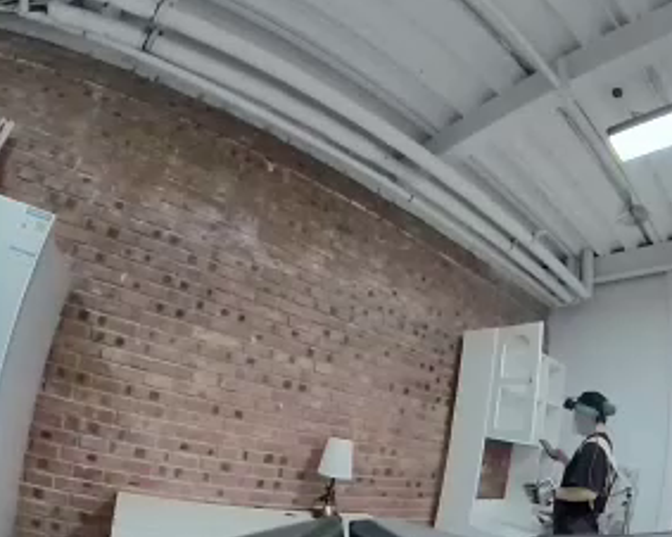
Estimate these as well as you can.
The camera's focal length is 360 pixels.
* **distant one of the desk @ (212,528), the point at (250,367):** The point at (250,367).
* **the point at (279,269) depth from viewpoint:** 1.73 m.
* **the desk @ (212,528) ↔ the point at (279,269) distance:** 1.16 m.
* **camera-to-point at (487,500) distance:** 1.98 m.
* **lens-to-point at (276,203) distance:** 1.82 m.
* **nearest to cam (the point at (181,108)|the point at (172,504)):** The point at (172,504).
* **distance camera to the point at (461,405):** 2.01 m.
